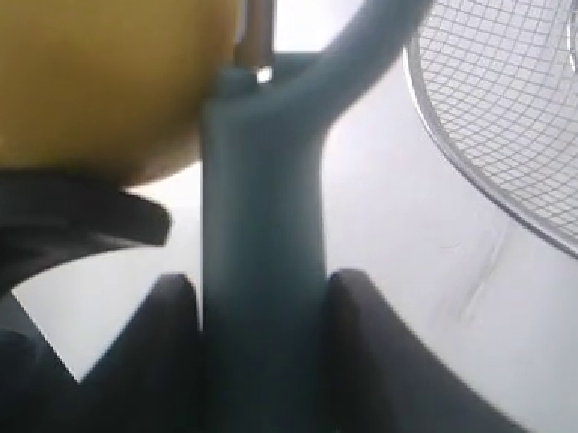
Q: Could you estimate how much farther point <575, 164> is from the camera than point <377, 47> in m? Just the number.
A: 0.234
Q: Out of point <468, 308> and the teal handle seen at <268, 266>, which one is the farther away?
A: point <468, 308>
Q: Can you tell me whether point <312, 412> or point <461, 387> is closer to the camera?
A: point <461, 387>
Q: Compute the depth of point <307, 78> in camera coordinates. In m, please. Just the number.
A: 0.101
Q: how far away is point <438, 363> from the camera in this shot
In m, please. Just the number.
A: 0.088
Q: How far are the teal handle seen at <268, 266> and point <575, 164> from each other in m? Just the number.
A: 0.268
